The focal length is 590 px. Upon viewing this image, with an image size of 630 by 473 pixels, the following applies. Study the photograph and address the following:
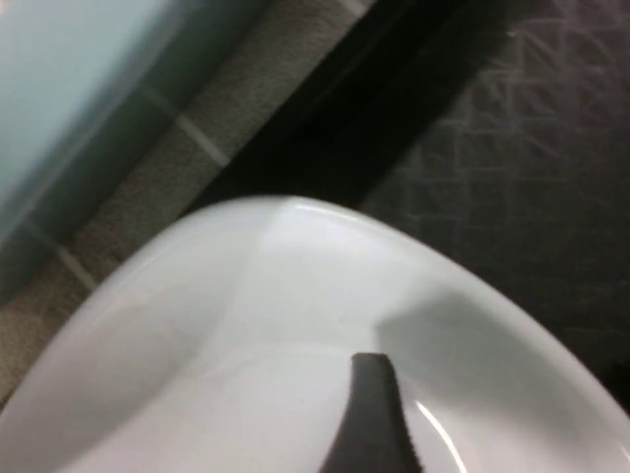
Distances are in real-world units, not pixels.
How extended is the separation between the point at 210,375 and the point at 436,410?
4.9cm

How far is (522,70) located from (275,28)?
0.170 feet

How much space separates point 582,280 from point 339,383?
0.053 m

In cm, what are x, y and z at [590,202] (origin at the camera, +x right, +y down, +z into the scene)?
(5.3, -0.6, 11.7)

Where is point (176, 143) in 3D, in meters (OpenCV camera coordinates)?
(-0.031, -0.021, 0.131)

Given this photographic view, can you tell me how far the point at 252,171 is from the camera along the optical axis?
128 mm

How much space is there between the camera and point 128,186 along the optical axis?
133 mm

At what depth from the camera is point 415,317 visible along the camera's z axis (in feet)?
0.392

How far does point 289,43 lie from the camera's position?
0.419 ft

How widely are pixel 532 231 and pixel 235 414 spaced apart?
0.075 metres

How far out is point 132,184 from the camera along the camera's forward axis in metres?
0.133

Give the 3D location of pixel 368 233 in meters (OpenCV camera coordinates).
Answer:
(0.010, -0.001, 0.117)

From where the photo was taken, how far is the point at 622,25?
0.117m

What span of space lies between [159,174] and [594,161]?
0.089 meters

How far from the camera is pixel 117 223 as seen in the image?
134 mm

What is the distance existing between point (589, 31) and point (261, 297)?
8.3cm

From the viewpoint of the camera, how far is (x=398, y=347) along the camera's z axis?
12.4 centimetres

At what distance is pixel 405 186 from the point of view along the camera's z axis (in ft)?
0.409
